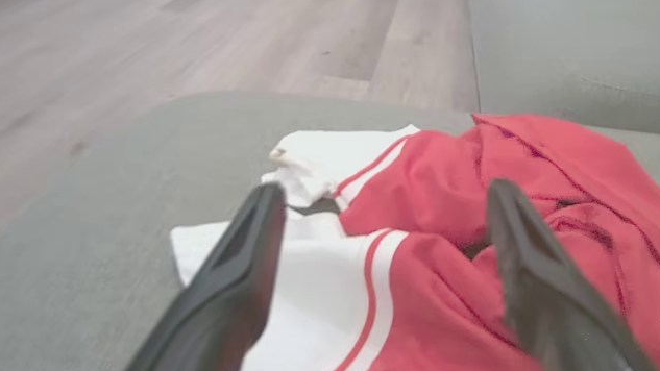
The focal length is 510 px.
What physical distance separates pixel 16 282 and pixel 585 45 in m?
0.645

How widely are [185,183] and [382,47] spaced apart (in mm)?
1214

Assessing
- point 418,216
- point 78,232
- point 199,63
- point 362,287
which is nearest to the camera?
point 362,287

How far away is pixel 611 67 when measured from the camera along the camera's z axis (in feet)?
1.898

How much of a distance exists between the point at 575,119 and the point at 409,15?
122.5cm

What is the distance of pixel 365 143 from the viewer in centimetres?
30.5

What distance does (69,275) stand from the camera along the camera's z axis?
0.271 meters

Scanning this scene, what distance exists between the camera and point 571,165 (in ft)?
0.791

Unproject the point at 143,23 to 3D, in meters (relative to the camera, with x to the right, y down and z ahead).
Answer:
(-0.544, -0.477, 1.521)

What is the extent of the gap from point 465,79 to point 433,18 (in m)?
0.478

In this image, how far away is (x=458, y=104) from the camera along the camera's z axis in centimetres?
119.1

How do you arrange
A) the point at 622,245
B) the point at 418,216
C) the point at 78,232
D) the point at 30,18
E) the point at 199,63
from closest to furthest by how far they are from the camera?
the point at 622,245 < the point at 418,216 < the point at 78,232 < the point at 199,63 < the point at 30,18

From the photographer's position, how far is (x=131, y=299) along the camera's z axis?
25.4cm

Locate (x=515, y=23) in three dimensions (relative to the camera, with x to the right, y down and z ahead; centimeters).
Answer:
(30.4, -26.6, 79.6)

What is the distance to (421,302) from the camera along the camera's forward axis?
0.649ft

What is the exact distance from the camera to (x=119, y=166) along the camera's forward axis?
0.355 m

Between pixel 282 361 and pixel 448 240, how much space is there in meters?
0.087

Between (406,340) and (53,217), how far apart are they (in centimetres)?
22.5

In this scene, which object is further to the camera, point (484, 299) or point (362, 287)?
point (362, 287)

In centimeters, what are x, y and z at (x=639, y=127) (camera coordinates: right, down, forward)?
(35.8, -6.6, 55.3)

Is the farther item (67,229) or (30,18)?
(30,18)

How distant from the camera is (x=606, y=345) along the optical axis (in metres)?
0.067

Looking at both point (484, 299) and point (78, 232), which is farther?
point (78, 232)
